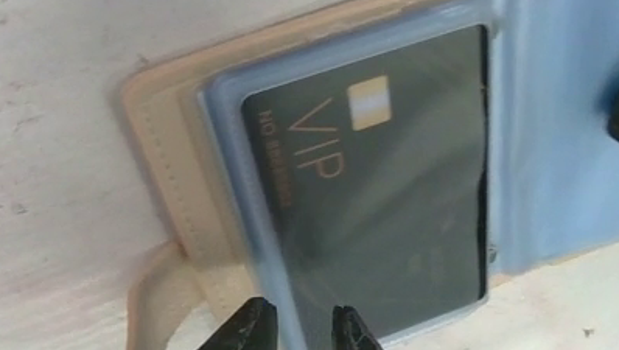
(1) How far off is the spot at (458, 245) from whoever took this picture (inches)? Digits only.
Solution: 7.2
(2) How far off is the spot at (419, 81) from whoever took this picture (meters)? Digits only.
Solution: 0.153
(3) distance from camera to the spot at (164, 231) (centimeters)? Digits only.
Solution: 15.5
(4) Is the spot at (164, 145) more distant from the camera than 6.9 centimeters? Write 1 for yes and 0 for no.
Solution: 1
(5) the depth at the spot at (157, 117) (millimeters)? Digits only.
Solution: 137
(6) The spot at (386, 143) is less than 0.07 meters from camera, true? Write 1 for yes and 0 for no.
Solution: 0
